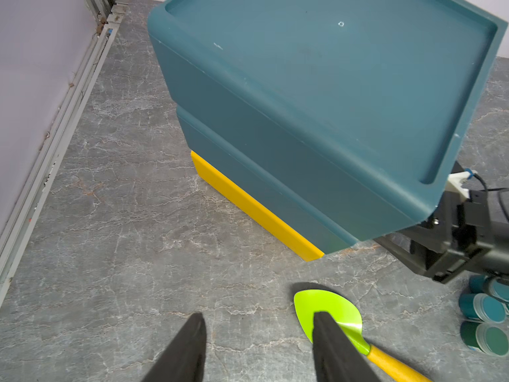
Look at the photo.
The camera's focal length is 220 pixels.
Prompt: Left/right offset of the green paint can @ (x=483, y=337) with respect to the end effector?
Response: Right 28.8 cm.

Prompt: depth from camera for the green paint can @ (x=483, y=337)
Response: 28.2 cm.

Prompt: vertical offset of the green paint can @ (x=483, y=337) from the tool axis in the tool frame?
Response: Down 18.8 cm.

